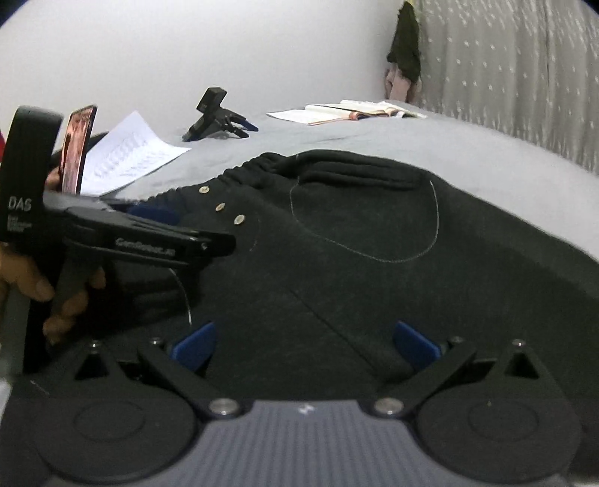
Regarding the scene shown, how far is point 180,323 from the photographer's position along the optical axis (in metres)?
0.146

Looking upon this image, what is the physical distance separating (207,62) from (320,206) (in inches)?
59.04

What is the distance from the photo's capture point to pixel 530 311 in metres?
0.147

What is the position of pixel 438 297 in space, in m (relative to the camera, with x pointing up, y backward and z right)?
(-0.026, -0.171, 0.089)

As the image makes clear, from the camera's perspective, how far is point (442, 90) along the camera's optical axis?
181.4 centimetres

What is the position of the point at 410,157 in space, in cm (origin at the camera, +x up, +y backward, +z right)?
(18.9, -47.3, 19.6)

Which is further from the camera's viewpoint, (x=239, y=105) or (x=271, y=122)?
(x=239, y=105)

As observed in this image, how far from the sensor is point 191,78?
1.197m

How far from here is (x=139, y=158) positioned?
51.8cm

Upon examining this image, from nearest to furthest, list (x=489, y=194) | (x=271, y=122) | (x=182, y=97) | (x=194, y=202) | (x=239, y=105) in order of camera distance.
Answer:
(x=194, y=202) < (x=489, y=194) < (x=271, y=122) < (x=182, y=97) < (x=239, y=105)

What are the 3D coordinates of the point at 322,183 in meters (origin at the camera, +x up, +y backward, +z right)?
(0.082, -0.296, 0.019)

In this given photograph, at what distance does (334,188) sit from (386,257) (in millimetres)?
112

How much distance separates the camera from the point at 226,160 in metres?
0.488

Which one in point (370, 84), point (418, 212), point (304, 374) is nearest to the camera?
point (304, 374)

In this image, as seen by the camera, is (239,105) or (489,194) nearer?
(489,194)

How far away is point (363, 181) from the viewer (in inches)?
10.93

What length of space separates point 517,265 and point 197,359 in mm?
234

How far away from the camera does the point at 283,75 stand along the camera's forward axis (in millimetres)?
1507

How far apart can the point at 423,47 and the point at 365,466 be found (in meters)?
2.696

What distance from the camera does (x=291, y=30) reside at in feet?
4.414

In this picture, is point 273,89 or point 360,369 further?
point 273,89

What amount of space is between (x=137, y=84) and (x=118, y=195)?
1158 millimetres

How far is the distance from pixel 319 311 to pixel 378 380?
0.051m
